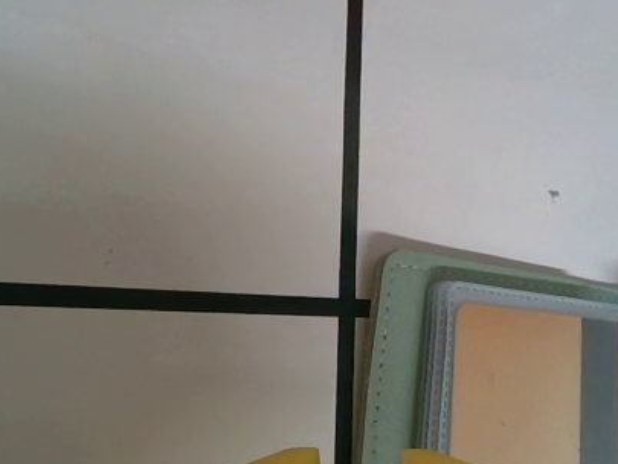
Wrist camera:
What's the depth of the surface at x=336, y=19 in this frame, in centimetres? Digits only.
13.7

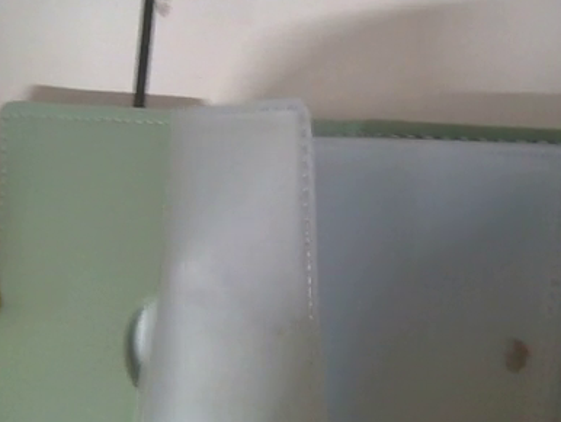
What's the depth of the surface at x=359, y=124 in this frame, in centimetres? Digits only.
11.5

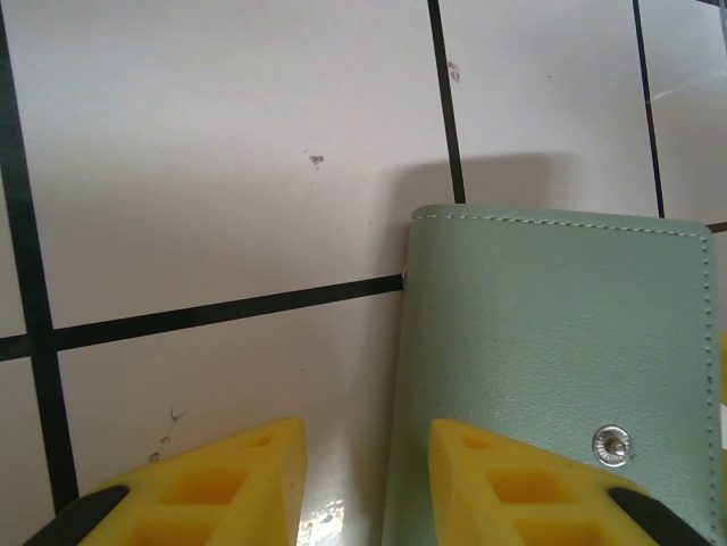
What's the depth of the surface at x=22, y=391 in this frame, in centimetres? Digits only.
7.7

